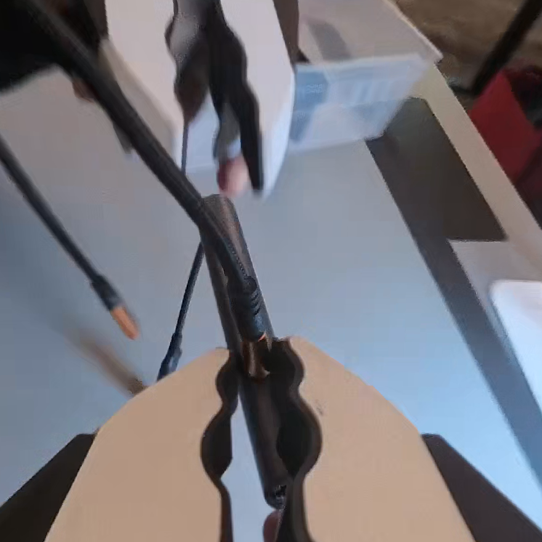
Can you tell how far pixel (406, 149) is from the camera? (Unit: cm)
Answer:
64.6 centimeters.
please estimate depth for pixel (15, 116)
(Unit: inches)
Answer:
18.5 inches.
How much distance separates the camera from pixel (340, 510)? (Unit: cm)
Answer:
7.2 centimeters.
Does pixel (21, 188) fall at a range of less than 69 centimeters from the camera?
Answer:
Yep.
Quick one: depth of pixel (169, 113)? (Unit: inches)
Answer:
7.7 inches.
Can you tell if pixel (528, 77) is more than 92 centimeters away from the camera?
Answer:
Yep.
